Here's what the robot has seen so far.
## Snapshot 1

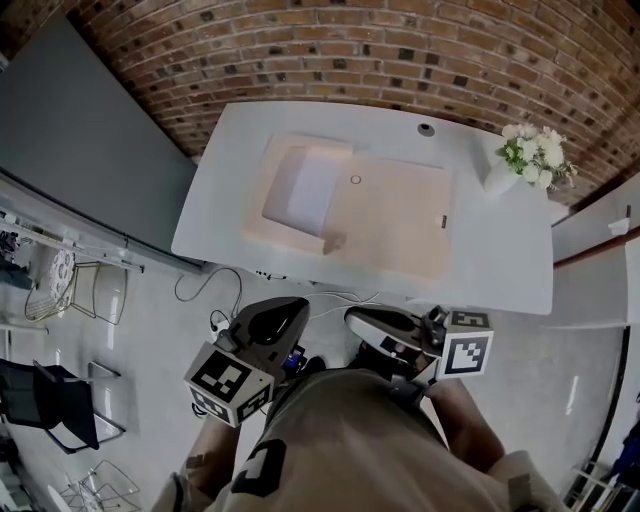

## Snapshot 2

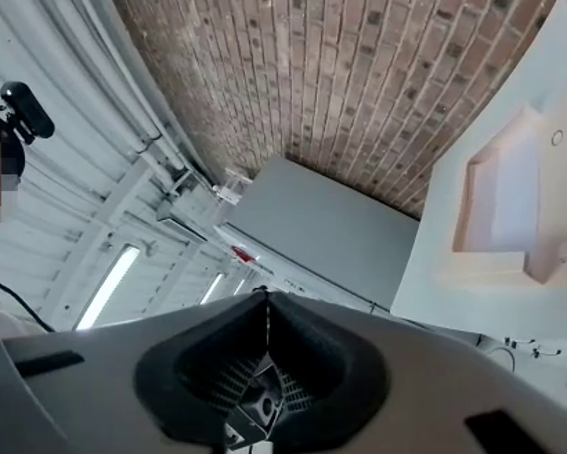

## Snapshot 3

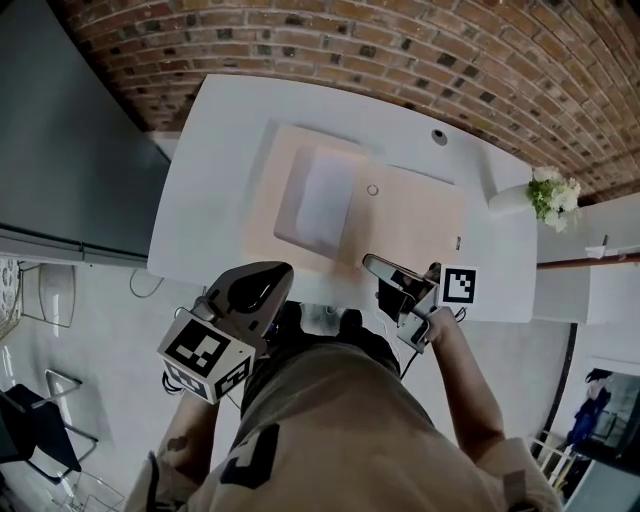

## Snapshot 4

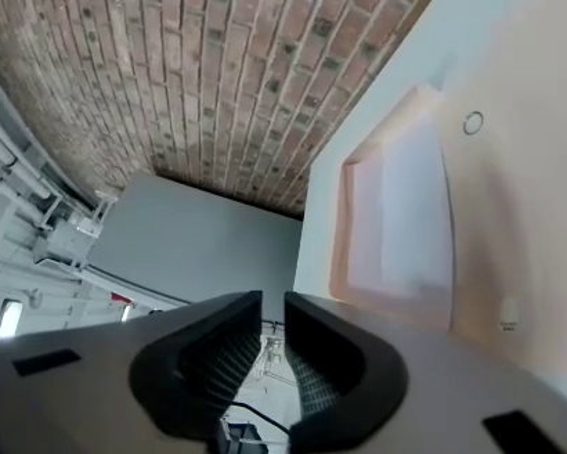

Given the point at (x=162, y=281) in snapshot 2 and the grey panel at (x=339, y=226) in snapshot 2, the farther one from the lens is the point at (x=162, y=281) in snapshot 2.
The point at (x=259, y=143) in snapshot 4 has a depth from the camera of 0.7 m.
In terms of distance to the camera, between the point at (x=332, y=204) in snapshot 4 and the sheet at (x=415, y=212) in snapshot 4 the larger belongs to the point at (x=332, y=204) in snapshot 4.
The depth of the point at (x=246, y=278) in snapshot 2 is 4.7 m.
